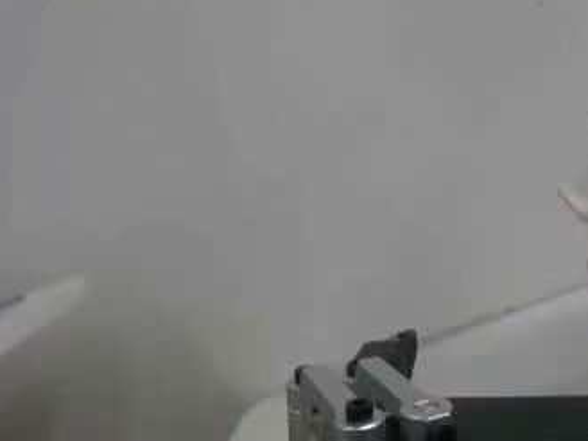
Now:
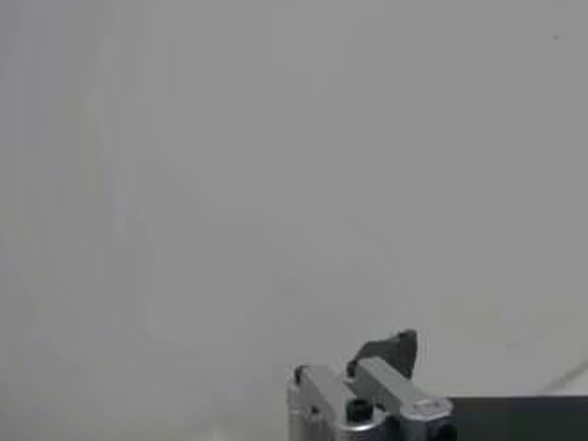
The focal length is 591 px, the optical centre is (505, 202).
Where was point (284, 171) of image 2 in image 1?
[230, 41]
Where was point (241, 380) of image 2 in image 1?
[118, 238]
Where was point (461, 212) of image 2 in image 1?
[396, 143]
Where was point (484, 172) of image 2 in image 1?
[431, 112]
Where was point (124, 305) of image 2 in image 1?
[13, 122]
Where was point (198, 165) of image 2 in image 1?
[140, 4]
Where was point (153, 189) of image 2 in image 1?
[83, 11]
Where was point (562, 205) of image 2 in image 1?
[494, 168]
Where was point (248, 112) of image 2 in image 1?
out of view
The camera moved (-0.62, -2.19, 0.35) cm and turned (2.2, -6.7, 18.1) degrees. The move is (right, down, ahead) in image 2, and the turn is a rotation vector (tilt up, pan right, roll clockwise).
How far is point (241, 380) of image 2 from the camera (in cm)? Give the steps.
In image 1: (118, 238)
Lens distortion: small
Without the rotation = (118, 238) rotated by (-2.2, 6.7, -18.1) degrees = (238, 359)
Disparity in y = 359 - 380 = -21 px
Pixels from centre = 359 - 202 = 157 px
Depth = (focal length * move down - pixels from centre * move ahead) / disparity = (591 * (-2.19) - 157 * 0.35) / (-21) = (-1294.29 - 54.95) / (-21) = -1349.24 / (-21) = 64.2 cm
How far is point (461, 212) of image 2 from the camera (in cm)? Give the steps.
In image 1: (396, 143)
Lens distortion: small
Without the rotation = (396, 143) rotated by (-2.2, 6.7, -18.1) degrees = (456, 192)
Disparity in y = 192 - 212 = -20 px
Pixels from centre = 192 - 202 = -10 px
Depth = (focal length * move down - pixels from centre * move ahead) / disparity = (591 * (-2.19) - (-10) * 0.35) / (-20) = (-1294.29 - (-3.5)) / (-20) = -1290.79 / (-20) = 64.5 cm
